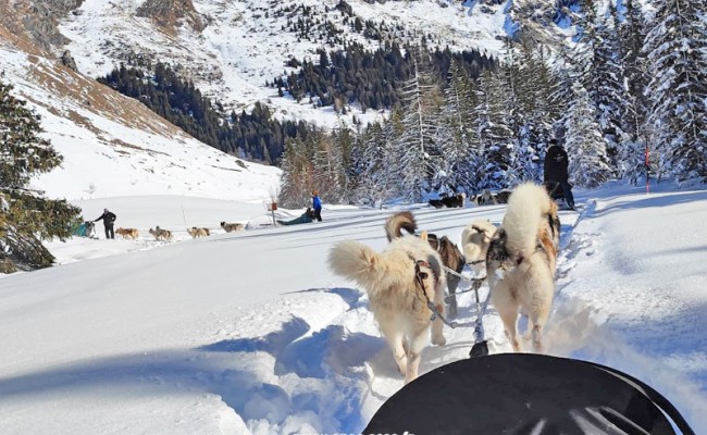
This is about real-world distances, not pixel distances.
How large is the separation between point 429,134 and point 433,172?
3.06 m

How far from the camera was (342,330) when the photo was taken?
4.82 metres

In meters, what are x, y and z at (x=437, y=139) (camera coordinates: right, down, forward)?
(7.06, -6.52, 39.75)

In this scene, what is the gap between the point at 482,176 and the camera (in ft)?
126

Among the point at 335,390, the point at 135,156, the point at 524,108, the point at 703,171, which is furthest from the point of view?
the point at 135,156

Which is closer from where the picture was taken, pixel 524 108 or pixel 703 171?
pixel 703 171

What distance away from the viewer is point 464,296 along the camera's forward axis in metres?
6.05

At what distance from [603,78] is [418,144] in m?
13.8

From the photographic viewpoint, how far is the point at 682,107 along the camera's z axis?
17469 mm

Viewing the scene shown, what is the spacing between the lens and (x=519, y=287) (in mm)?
3490

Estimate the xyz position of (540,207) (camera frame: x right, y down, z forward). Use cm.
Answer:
(139, -8, 354)

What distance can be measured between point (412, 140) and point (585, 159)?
14326 millimetres

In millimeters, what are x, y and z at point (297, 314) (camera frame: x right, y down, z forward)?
(-602, 1047, 5102)

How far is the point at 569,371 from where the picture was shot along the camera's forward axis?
145cm

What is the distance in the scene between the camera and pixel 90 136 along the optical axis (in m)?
61.7

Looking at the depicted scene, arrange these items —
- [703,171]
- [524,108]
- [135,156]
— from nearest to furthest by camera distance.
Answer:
[703,171] → [524,108] → [135,156]

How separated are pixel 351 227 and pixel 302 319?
10762mm

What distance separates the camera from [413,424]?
1.41 m

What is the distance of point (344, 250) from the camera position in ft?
10.6

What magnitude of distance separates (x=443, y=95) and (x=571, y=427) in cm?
5874

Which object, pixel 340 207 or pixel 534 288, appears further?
pixel 340 207

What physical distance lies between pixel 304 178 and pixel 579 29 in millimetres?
37154

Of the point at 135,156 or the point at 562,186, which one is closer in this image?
the point at 562,186
